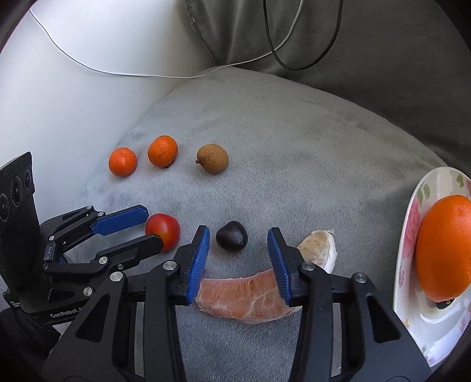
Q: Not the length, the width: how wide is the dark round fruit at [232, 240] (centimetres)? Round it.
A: Probably around 2 centimetres.
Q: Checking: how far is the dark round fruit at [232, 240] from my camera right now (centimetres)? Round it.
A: Approximately 13 centimetres.
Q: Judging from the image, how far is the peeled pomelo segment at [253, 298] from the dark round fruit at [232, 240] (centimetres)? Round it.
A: That's roughly 5 centimetres.
